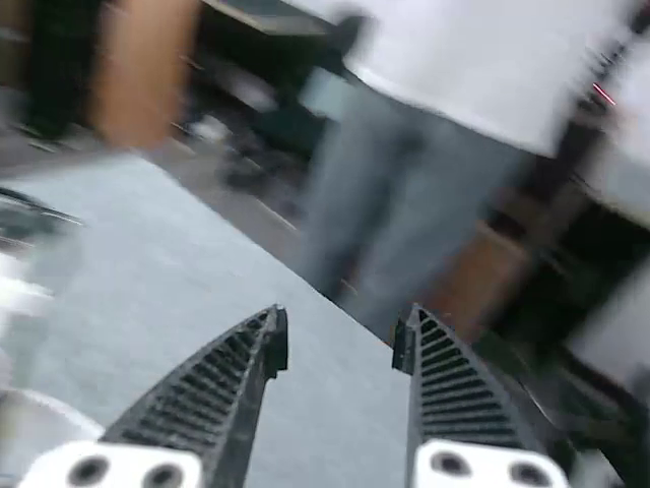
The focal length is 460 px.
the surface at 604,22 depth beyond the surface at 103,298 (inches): 3
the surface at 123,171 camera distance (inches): 28
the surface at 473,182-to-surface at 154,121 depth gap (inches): 46
